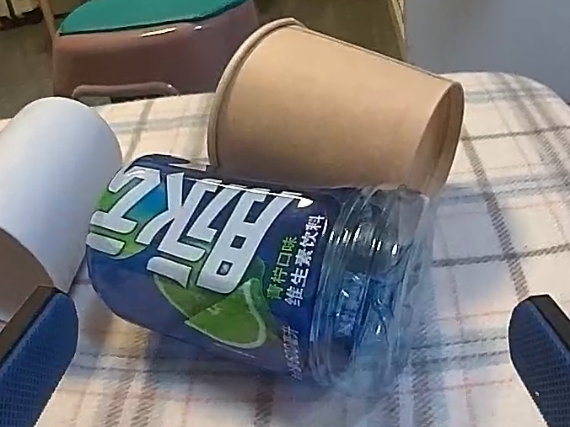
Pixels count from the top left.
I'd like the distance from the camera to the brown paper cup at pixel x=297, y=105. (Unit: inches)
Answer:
7.9 inches
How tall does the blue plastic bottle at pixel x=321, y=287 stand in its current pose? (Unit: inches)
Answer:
2.7 inches
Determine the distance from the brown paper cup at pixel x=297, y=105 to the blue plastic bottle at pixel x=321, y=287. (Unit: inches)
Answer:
3.4 inches
